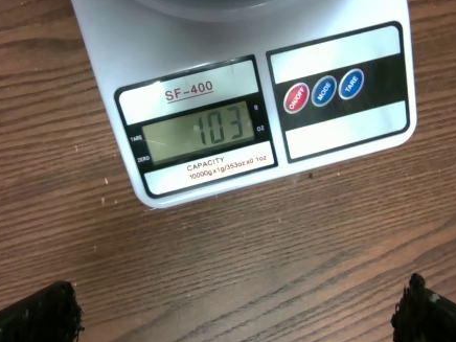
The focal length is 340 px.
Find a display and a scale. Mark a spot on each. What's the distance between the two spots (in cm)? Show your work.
Display: pixel (203, 132), depth ≈ 16.6 cm
Scale: pixel (256, 81), depth ≈ 16.2 cm
Offset in the image plane ≈ 3.5 cm
Depth offset = 16.6 − 16.2 = 0.4 cm
Straight-line distance = √(offset in the image plane² + depth offset²) = √(3.5² + 0.4²) = 3.5 cm
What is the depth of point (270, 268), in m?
0.201
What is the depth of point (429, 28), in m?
0.187
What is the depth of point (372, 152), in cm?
18.1
